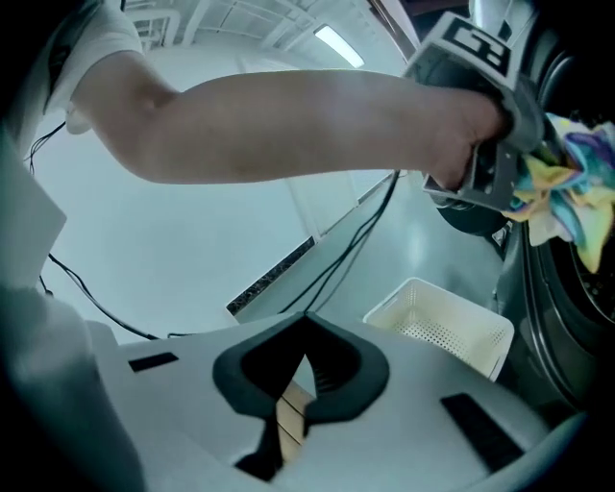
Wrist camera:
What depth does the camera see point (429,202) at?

Around 127.0 centimetres.

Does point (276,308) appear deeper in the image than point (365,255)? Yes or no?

No.

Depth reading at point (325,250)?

Around 123.5 centimetres.

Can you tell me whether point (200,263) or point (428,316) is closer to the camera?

Point (428,316).

